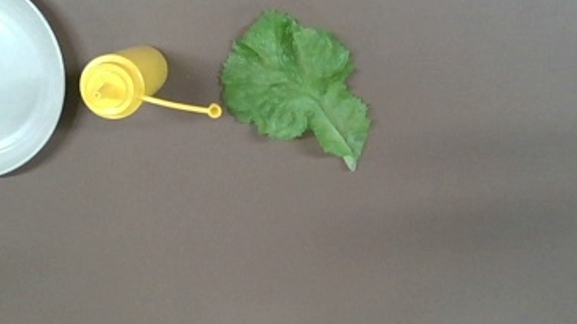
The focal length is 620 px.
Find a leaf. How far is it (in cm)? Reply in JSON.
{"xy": [285, 73], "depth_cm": 57.8}
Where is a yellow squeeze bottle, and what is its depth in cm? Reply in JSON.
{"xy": [120, 81], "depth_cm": 43.8}
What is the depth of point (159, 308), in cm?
64.6
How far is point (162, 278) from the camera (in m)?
0.639
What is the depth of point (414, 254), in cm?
63.8
